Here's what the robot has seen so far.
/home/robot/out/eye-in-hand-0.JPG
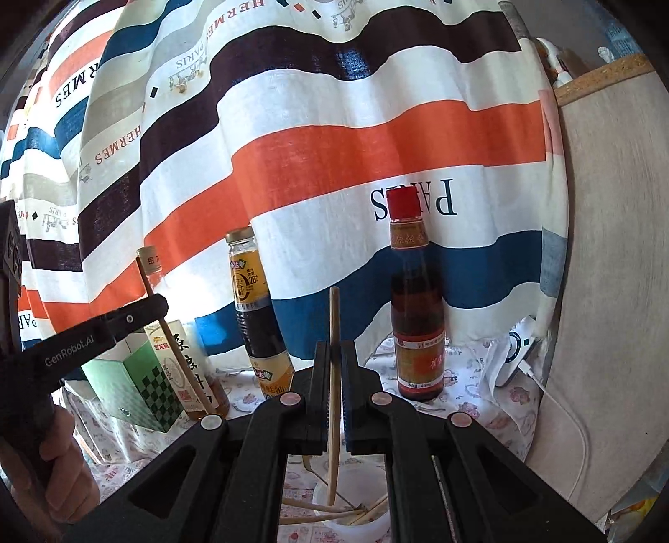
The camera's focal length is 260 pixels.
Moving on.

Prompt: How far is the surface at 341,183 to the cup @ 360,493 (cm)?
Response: About 34.7 cm

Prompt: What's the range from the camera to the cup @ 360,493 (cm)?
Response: About 23.0 cm

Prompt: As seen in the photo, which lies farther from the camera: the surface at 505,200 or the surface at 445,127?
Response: The surface at 505,200

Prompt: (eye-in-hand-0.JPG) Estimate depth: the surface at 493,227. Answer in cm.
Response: About 21.5 cm

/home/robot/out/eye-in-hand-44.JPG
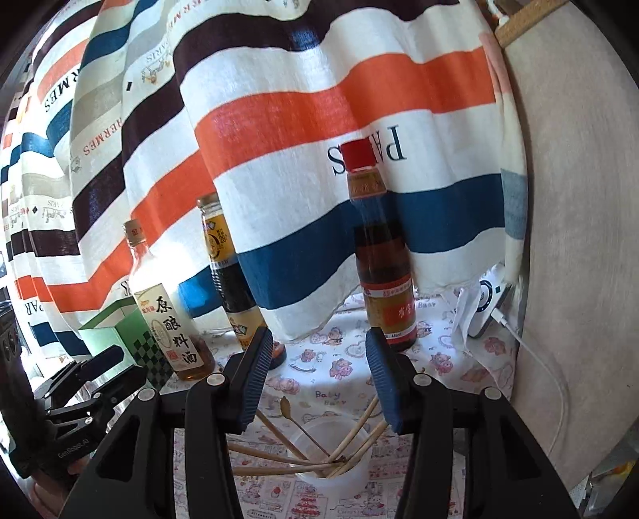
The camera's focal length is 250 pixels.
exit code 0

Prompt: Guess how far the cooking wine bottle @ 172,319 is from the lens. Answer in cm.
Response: About 29.3 cm

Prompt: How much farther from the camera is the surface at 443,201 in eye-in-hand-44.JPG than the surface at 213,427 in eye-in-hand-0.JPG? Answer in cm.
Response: 14.8 cm

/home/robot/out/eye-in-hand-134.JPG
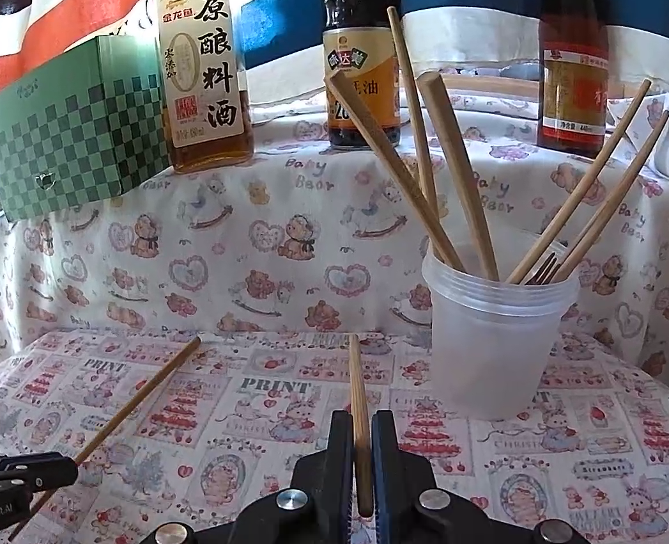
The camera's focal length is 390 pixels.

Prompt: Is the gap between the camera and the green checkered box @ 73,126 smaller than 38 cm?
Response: Yes

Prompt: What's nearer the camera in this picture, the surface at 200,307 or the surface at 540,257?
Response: The surface at 540,257

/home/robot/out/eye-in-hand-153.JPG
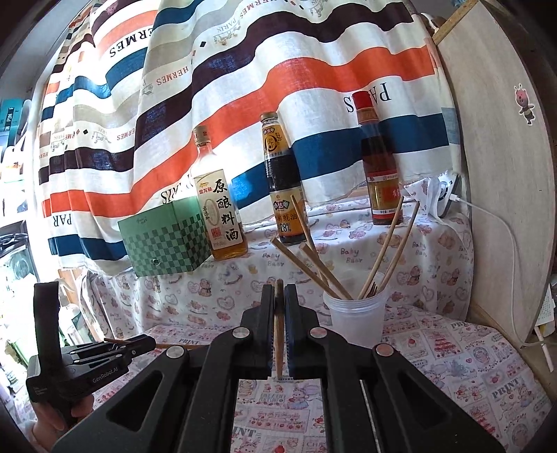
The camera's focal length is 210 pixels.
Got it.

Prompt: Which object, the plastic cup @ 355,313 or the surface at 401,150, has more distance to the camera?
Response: The surface at 401,150

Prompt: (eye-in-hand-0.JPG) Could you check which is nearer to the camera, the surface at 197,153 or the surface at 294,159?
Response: The surface at 294,159

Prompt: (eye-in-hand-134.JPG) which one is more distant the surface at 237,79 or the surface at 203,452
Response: The surface at 237,79

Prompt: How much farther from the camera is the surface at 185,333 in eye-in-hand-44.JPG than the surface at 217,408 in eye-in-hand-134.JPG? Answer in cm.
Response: 4.2 cm

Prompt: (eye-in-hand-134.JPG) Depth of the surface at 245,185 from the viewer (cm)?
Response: About 28.8 cm

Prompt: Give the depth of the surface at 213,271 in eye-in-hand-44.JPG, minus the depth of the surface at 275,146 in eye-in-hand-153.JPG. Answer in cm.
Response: -6.5 cm

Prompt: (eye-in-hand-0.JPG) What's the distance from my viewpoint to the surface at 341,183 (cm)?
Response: About 22.7 cm

